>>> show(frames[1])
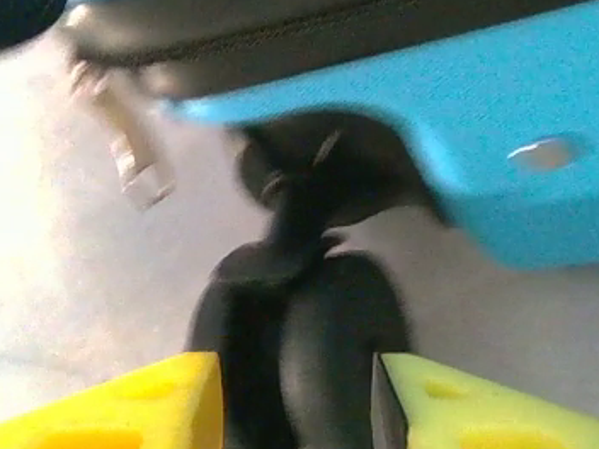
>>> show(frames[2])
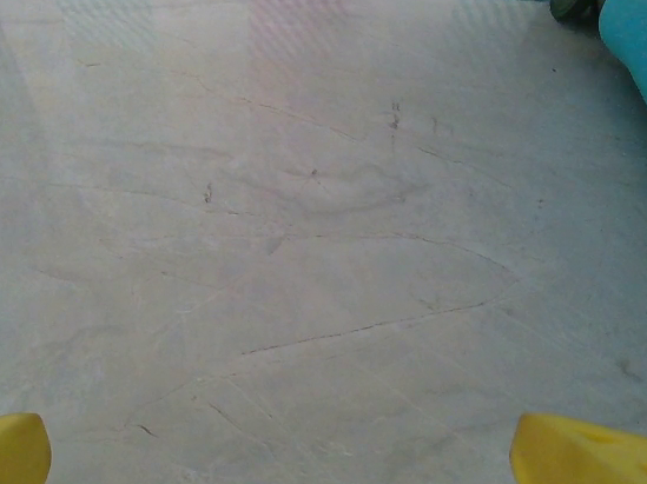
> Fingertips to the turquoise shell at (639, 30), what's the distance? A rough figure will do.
29 centimeters
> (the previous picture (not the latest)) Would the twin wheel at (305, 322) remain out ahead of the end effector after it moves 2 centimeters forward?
yes
